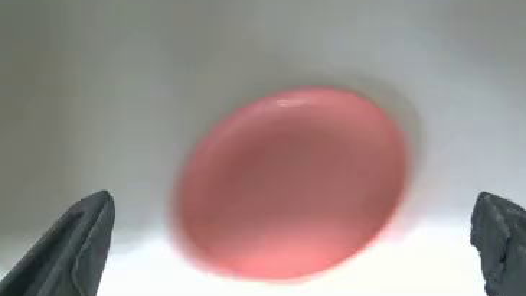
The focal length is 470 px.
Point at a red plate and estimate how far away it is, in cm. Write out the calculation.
Position in the image: (294, 182)
Opposite edges: (176, 183), (405, 183)
Apparent size = 405 - 176 = 229 px
Physical size ≈ 16.5 cm
Depth = focal length × physical size / apparent size = 470 × 16.5 / 229 = 33.9 cm
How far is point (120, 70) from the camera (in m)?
0.453
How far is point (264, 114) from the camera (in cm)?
36.1
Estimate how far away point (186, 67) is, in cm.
42.4
